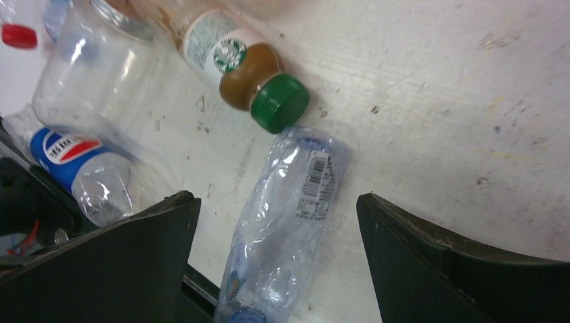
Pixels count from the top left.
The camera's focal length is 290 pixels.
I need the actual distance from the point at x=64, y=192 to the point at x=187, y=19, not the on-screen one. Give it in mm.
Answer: About 301 mm.
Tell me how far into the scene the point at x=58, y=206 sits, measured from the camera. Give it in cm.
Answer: About 36.5 cm from the camera.
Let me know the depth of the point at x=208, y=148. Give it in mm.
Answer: The depth is 264 mm.
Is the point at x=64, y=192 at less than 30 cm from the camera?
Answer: no
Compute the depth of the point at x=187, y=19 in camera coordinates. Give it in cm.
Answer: Looks like 20.4 cm.
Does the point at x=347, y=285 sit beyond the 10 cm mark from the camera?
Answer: yes
